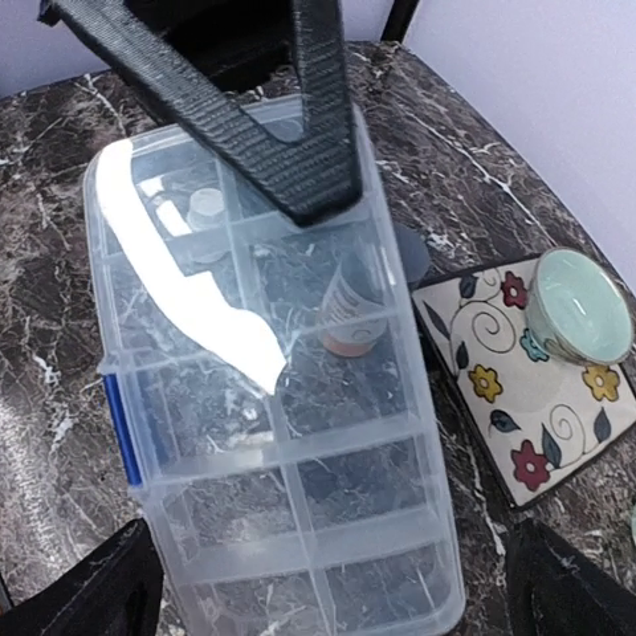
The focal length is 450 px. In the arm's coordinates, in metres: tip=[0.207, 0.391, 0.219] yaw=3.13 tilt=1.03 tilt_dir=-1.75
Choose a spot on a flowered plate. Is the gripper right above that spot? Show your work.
Flowered plate: at (546, 414)
Spot straight below the gripper: (333, 549)
Offset right in the picture ≈ 0.247 m
Offset up in the picture ≈ 0.119 m
Picture right, in the arm's axes = (cos(yaw), sin(yaw)) = (cos(3.13), sin(3.13)) = (-1.000, 0.012)
Picture up, in the arm's axes = (-sin(yaw), cos(yaw)) = (-0.012, -1.000)
Move = offset right * picture right + offset up * picture up = 0.247 * (-1.000, 0.012) + 0.119 * (-0.012, -1.000) = (-0.248, -0.116) m
New position = tip + move = (0.207, 0.391) + (-0.248, -0.116) = (-0.041, 0.275) m
Length of the move = sqrt((-0.248)^2 + (-0.116)^2) = 0.274 m
Lined up (within 0.02 m)? 0.274 >= 0.02, so no
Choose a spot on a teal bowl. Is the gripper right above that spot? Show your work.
Teal bowl: at (578, 314)
Spot straight below the gripper: (333, 549)
Offset right in the picture ≈ 0.286 m
Offset up in the picture ≈ 0.208 m
Picture right, in the arm's axes = (cos(yaw), sin(yaw)) = (cos(3.13), sin(3.13)) = (-1.000, 0.012)
Picture up, in the arm's axes = (-sin(yaw), cos(yaw)) = (-0.012, -1.000)
Move = offset right * picture right + offset up * picture up = 0.286 * (-1.000, 0.012) + 0.208 * (-0.012, -1.000) = (-0.288, -0.205) m
New position = tip + move = (0.207, 0.391) + (-0.288, -0.205) = (-0.081, 0.186) m
Length of the move = sqrt((-0.288)^2 + (-0.205)^2) = 0.354 m
Lined up (within 0.02 m)? 0.354 >= 0.02, so no
